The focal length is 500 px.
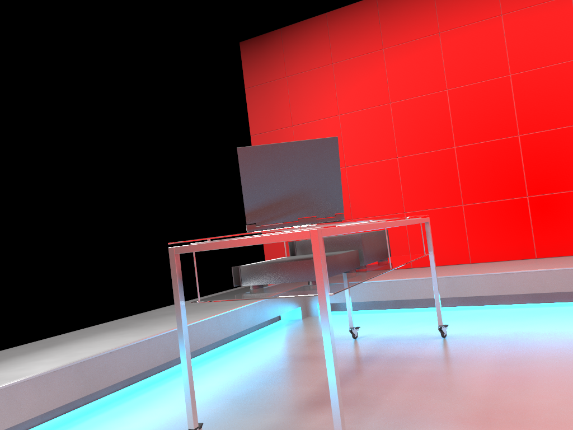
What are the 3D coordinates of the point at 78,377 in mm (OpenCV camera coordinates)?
(-869, 678, 2069)

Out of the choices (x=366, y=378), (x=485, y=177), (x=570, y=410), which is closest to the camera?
(x=570, y=410)

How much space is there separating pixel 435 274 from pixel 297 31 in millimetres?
3127

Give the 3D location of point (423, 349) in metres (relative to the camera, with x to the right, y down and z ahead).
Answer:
(0.71, 0.70, 2.57)

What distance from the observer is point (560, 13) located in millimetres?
3860

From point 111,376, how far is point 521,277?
2.60 metres

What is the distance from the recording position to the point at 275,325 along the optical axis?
3.80m

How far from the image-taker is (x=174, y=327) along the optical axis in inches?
106

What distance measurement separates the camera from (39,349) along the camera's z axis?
2.49m

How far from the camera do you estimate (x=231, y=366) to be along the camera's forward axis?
2698mm

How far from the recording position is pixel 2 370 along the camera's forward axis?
6.80 feet

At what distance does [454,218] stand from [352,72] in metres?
1.64

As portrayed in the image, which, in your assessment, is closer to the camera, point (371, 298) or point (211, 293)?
point (371, 298)

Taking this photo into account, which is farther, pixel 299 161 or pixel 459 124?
pixel 459 124

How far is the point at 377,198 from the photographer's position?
456 centimetres

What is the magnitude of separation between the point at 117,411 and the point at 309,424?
0.92 meters

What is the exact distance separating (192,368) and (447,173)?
2713mm

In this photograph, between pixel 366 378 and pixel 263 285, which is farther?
pixel 366 378

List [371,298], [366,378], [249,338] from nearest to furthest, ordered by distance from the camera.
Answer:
[366,378]
[249,338]
[371,298]

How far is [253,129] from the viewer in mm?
5158

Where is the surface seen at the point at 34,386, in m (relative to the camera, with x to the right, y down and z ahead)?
(-0.96, 0.65, 1.90)

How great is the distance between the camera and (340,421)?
1385mm

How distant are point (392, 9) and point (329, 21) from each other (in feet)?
2.01
